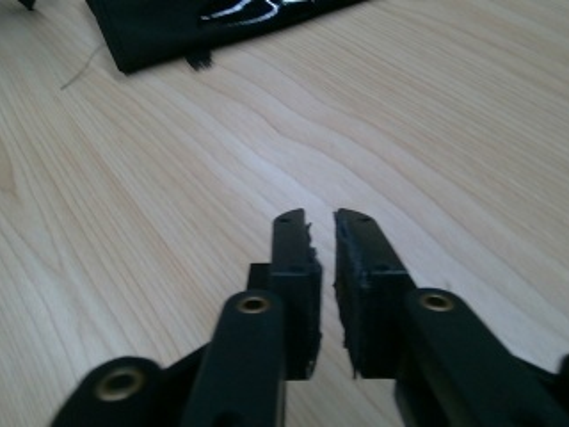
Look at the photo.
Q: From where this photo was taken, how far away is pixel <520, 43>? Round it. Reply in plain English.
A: I'd estimate 8 inches.
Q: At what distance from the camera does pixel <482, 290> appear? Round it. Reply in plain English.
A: Looks like 5 inches.
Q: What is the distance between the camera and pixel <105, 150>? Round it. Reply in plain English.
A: It's roughly 7 inches from the lens.
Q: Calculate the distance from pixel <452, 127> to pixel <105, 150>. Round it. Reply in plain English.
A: 6 inches or so.
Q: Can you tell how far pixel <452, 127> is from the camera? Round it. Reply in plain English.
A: Close to 7 inches.
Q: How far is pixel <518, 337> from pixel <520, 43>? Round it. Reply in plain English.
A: 6 inches
